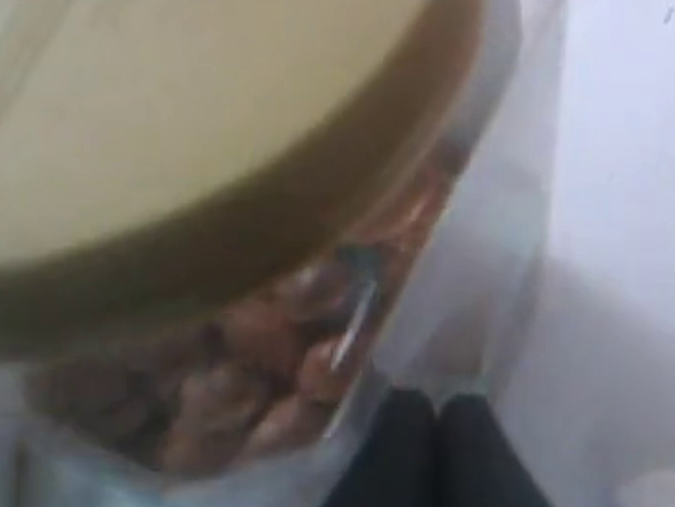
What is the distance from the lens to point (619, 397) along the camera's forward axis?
0.213 meters

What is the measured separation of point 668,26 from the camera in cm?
25.1

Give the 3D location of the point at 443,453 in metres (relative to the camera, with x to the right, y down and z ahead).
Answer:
(0.011, 0.021, 0.099)

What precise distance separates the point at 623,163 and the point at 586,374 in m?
0.057

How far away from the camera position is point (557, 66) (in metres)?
0.252

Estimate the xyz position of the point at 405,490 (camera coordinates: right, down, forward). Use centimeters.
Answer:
(0.7, 2.3, 9.2)

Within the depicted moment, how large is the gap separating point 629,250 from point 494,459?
0.464 feet

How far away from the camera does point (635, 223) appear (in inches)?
9.02

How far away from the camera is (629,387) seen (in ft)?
0.700

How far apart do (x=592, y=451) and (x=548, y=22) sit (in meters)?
0.119

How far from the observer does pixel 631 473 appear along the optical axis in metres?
0.206

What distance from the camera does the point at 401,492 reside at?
0.300ft

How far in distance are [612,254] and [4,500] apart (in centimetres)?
14.3

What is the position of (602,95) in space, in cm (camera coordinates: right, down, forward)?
(7.0, -4.2, 24.6)

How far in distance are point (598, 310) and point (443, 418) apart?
12.5 cm

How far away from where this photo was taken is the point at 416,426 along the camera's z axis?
0.105m

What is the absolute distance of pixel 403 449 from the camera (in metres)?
0.099
